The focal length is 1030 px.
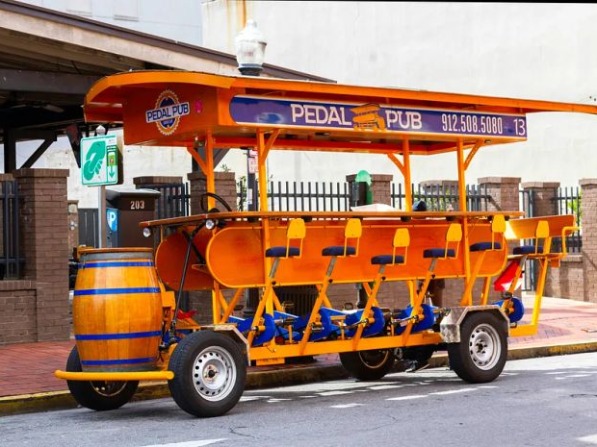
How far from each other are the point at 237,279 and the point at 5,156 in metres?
11.9

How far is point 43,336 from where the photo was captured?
13.4 m

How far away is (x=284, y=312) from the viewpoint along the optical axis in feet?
32.7

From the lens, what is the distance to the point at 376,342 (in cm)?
984

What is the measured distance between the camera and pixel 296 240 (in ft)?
31.1

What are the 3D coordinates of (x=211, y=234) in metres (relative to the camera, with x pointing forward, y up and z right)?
(9.24, -0.10, -0.78)

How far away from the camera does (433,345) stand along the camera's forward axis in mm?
10557

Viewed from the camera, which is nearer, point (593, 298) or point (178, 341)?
point (178, 341)

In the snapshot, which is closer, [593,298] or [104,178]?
[104,178]

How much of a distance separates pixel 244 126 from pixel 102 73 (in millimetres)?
7979

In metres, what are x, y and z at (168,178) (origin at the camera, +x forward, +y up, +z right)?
(15.03, 0.66, -1.89)

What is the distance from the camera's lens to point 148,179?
1505 centimetres

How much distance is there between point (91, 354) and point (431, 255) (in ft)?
11.9

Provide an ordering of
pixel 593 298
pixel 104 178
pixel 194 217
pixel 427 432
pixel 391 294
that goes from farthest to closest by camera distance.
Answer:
pixel 593 298 > pixel 391 294 > pixel 104 178 > pixel 194 217 > pixel 427 432

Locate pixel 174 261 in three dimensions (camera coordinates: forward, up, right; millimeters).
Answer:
(9631, -361, -1159)

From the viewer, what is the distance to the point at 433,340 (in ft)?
33.5

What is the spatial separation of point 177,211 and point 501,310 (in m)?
6.08

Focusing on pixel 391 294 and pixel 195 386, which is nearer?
pixel 195 386

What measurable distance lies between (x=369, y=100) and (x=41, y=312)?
5774mm

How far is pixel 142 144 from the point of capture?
10.1 metres

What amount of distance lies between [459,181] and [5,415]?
5.13 m

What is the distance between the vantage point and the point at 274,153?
3278cm

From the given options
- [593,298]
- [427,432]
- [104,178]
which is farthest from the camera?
[593,298]
